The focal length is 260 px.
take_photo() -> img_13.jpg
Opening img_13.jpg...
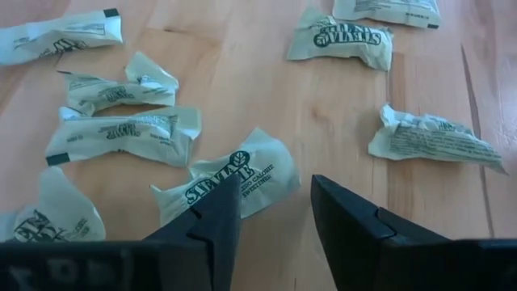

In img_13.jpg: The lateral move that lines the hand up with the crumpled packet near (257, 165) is 1 cm to the left.
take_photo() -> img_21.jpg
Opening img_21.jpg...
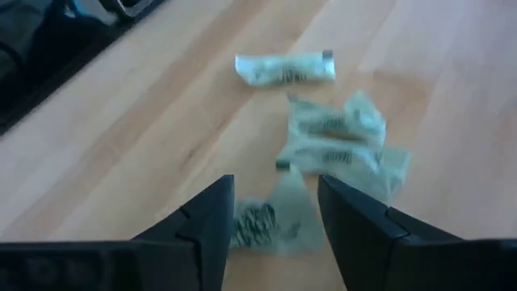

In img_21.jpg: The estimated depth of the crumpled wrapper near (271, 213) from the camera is 10 cm.
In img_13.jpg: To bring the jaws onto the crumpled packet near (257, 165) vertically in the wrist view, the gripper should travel 1 cm up.
